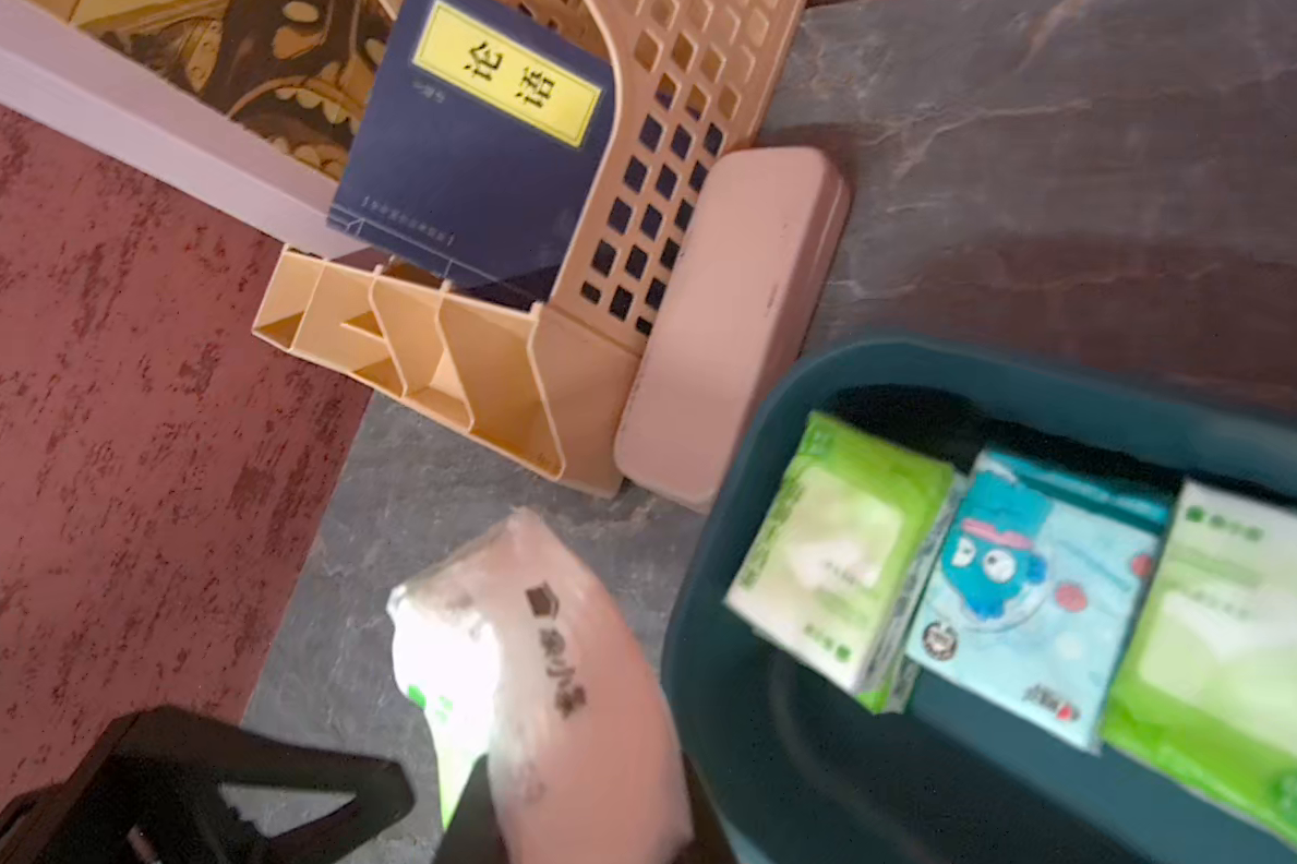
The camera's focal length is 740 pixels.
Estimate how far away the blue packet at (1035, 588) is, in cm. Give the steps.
Physical size ~ 6.9 cm
Endpoints: (998, 704), (1072, 475)
Size in pixels = sqrt((1072 - 998)**2 + (704 - 475)**2) = 241 px
Depth = focal length * physical size / size in pixels = 740 * 6.9 / 241 = 21.2 cm
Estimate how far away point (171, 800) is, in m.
0.204
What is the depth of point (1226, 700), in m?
0.187
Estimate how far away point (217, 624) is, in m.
0.622
